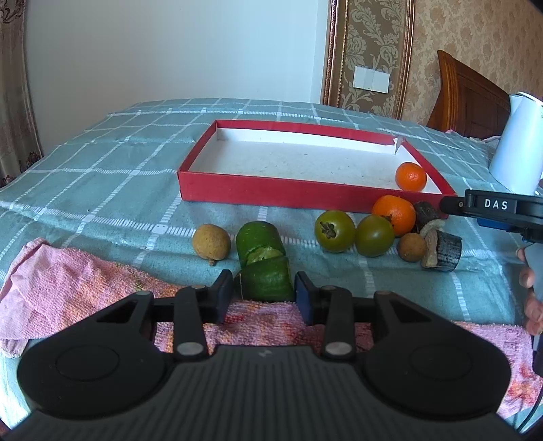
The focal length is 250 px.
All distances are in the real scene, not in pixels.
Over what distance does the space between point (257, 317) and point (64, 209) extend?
25.3 cm

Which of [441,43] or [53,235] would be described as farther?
[441,43]

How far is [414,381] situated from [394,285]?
0.481 feet

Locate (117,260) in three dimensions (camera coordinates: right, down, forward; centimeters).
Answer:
(-11.9, 3.7, 17.8)

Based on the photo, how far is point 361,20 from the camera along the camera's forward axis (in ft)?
2.234

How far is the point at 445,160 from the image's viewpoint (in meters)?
0.425

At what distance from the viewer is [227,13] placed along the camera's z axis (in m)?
0.676

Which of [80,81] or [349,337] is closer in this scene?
[349,337]

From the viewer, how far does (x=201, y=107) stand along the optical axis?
554mm

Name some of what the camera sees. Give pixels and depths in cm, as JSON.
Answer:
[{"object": "green cucumber", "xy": [264, 264], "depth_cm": 14.9}, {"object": "red tray", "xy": [272, 195], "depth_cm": 24.0}]

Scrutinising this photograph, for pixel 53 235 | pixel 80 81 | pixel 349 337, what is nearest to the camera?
pixel 349 337

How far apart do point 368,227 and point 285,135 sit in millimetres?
241

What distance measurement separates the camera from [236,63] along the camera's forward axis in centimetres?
79.6

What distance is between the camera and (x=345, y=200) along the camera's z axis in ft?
0.780

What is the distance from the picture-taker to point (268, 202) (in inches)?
9.67

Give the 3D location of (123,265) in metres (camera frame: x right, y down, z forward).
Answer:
(-0.108, 0.039, 0.170)

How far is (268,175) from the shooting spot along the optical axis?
0.978ft

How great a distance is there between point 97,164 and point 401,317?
1.331 feet
